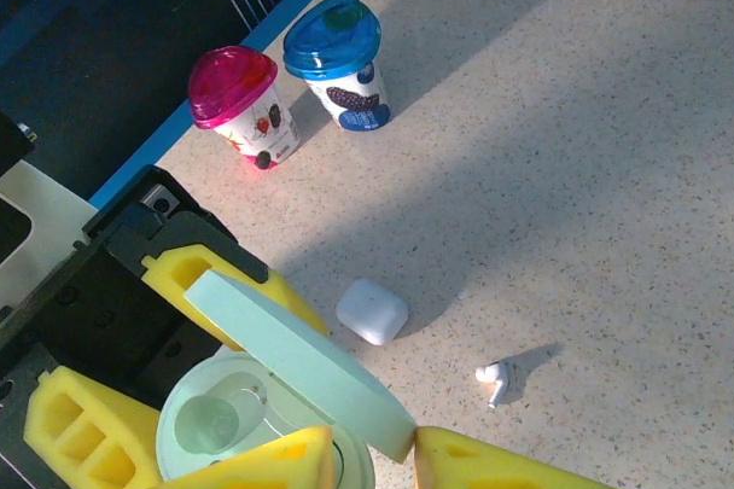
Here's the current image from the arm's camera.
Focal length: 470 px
left or right: which way must the loose white earbud at (494, 377) be moved to line up with the gripper?
Answer: left
Which horizontal direction in the frame leads the loose white earbud at (494, 377) to the small white case at (372, 310)?
Answer: left
